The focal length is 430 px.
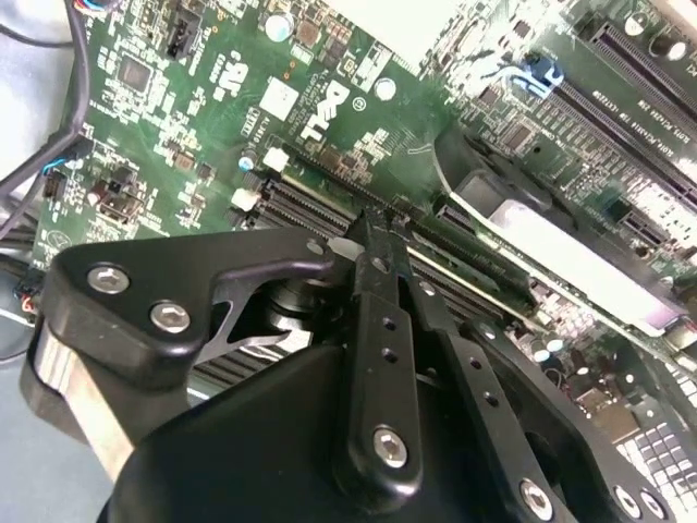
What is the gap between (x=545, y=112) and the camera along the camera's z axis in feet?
0.543

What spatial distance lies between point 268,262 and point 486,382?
52mm

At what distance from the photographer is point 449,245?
0.203m

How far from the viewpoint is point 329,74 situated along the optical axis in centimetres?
16.3

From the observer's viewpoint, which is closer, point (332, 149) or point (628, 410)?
point (332, 149)

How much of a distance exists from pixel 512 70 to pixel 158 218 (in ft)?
0.539

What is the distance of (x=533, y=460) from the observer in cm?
7.2

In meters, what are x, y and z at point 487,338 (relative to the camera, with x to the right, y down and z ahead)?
(0.037, 0.021, 0.113)

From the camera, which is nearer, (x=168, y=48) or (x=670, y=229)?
(x=168, y=48)

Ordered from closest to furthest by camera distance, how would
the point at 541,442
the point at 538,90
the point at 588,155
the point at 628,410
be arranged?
the point at 541,442 < the point at 538,90 < the point at 588,155 < the point at 628,410

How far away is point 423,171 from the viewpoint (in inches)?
7.20

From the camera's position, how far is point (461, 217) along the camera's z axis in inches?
7.19

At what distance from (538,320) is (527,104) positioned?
97 mm

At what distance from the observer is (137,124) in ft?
0.589

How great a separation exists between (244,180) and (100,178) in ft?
0.247

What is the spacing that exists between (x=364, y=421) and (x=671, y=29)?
0.169 m

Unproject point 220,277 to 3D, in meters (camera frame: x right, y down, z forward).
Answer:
(-0.025, 0.003, 0.084)

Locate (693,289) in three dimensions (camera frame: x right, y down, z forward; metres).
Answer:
(0.165, 0.014, 0.203)

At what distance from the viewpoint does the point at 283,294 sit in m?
0.107

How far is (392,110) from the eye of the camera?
0.555ft

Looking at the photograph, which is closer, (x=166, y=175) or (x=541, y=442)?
(x=541, y=442)

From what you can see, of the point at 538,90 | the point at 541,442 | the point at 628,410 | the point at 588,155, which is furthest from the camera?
the point at 628,410

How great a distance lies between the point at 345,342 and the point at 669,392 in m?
0.194
